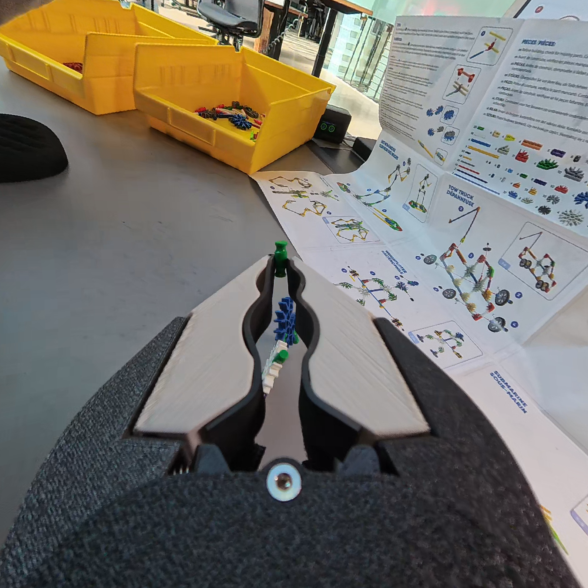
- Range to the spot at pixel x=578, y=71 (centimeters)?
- 26.3cm
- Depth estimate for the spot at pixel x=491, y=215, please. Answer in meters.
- 0.338m
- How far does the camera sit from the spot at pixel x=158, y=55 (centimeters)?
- 42.0cm
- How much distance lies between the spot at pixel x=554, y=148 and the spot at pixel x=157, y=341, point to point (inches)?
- 14.7in
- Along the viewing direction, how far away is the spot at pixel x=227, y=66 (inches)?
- 22.1in
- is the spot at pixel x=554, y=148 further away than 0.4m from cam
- No
